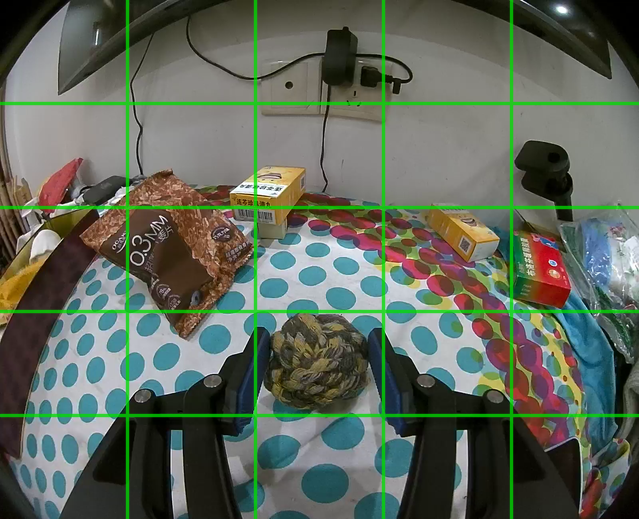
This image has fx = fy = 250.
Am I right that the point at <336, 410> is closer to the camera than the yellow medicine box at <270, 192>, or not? yes
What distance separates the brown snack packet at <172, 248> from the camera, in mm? 168
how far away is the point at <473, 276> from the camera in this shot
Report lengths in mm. 218
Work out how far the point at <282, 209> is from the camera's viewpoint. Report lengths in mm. 215
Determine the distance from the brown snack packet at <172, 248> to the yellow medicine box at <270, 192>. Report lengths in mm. 96
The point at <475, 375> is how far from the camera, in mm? 137
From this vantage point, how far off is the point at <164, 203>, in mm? 173
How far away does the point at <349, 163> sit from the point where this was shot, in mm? 307
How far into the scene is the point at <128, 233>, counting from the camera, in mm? 146
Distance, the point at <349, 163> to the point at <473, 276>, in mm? 210
